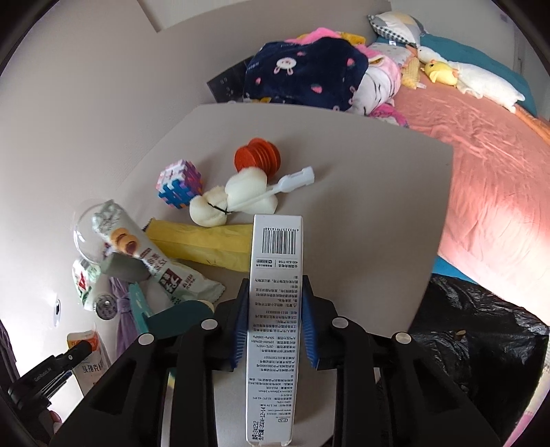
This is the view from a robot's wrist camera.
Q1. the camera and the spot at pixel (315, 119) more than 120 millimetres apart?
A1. Yes.

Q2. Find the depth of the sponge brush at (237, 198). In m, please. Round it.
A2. 0.17 metres.

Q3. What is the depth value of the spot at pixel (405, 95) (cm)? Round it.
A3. 64 centimetres.

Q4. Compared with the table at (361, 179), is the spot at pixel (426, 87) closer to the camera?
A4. No.

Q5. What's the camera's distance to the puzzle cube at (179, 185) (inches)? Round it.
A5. 8 inches.

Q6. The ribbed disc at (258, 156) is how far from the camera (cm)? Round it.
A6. 18 centimetres.

